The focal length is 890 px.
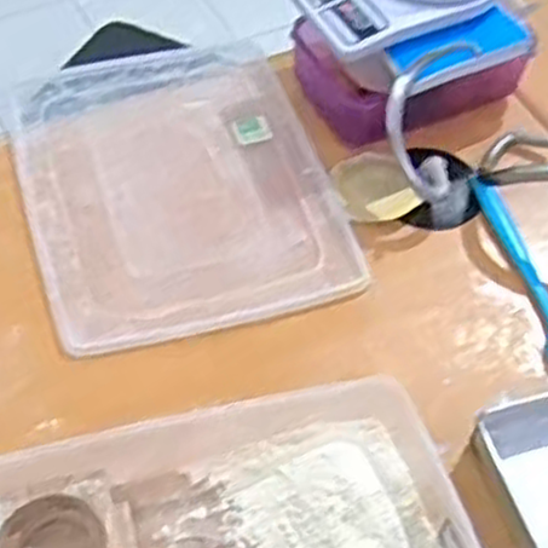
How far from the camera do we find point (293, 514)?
0.634 m

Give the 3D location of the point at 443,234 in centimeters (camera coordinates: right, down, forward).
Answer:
(15.2, -3.5, 81.2)

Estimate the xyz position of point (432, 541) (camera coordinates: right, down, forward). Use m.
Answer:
(0.114, 0.192, 0.629)

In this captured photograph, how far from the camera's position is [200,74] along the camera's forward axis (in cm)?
93.0

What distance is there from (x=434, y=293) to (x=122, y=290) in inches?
10.71

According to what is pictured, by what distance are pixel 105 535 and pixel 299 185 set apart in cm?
38.6

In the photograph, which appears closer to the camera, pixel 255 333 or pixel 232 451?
pixel 232 451

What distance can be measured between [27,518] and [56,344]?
0.152m

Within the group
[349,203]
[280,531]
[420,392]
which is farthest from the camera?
[349,203]

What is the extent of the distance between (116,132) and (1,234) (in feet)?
0.528

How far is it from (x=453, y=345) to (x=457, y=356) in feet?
0.035

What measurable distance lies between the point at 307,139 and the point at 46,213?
260 millimetres

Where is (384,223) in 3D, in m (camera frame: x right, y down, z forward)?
(0.100, -0.045, 0.818)

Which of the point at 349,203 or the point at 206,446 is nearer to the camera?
the point at 206,446

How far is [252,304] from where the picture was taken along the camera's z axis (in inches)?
30.08

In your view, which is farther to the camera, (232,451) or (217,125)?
(217,125)

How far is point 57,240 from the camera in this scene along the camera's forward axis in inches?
31.36

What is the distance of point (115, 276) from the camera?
78.3 centimetres

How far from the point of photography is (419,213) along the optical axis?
0.826m

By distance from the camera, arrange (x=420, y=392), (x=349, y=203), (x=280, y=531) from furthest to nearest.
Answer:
(x=349, y=203), (x=420, y=392), (x=280, y=531)

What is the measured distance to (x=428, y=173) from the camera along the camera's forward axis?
0.816 metres

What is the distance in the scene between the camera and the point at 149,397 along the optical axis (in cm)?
72.9

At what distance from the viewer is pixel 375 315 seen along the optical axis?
2.514 ft
